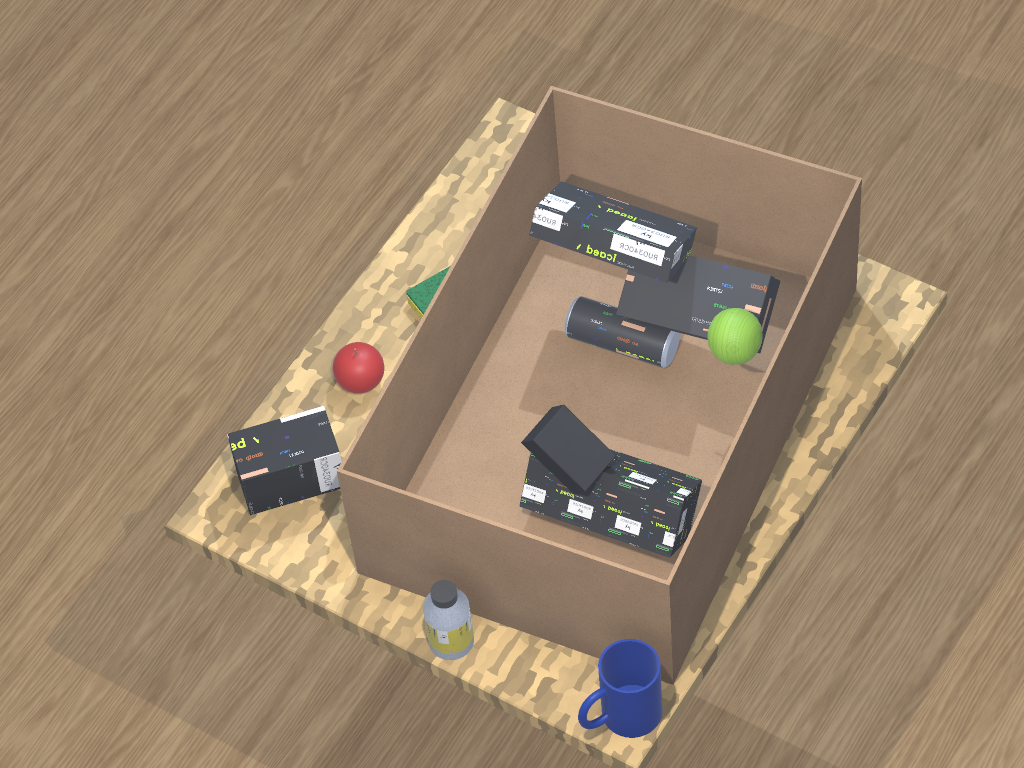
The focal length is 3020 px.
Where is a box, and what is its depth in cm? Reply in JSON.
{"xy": [621, 502], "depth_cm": 347.9}
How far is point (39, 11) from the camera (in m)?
5.355
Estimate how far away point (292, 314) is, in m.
4.938
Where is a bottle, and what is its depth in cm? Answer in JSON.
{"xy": [448, 621], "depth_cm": 340.2}
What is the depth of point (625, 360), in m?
3.688
